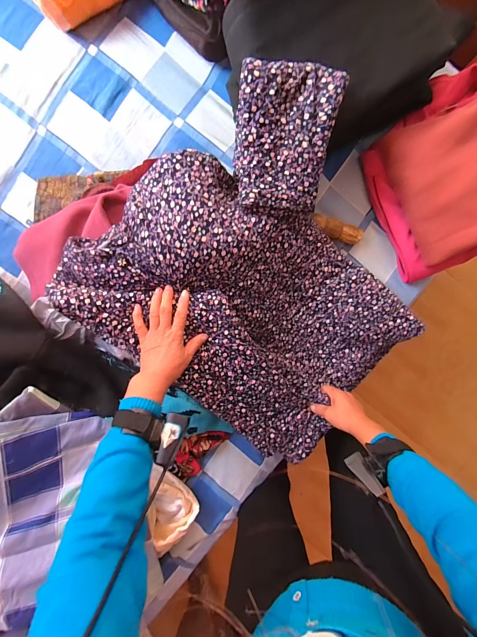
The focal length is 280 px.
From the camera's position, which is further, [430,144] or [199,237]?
[430,144]

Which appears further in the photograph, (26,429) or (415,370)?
(415,370)

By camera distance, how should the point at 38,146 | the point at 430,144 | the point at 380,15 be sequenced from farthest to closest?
the point at 38,146 → the point at 430,144 → the point at 380,15

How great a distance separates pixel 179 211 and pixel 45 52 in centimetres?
51.3

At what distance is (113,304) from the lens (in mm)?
461

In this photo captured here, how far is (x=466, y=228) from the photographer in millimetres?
518

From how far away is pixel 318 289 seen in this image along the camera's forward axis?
0.576 m

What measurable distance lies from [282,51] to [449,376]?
3.958 ft

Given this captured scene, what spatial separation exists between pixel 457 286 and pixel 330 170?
2.754ft

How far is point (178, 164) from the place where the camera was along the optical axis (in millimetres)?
444

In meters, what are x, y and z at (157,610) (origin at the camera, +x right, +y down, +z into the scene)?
(-0.192, 0.690, 0.658)

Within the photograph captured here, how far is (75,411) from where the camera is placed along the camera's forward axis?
1.708ft

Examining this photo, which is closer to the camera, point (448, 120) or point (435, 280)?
point (448, 120)

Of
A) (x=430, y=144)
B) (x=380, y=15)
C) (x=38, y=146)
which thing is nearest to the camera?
(x=380, y=15)

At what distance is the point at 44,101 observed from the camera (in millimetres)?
591

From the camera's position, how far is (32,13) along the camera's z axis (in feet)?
1.899

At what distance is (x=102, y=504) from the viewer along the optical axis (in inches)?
12.34

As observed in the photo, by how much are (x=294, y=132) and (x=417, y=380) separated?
3.628 ft

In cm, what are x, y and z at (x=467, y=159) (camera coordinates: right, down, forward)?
(41.9, -29.0, 50.8)

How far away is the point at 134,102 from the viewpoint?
594mm

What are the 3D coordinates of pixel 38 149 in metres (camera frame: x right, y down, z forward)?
(-0.429, -0.362, 0.596)

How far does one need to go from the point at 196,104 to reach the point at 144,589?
801 mm

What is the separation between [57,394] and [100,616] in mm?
368
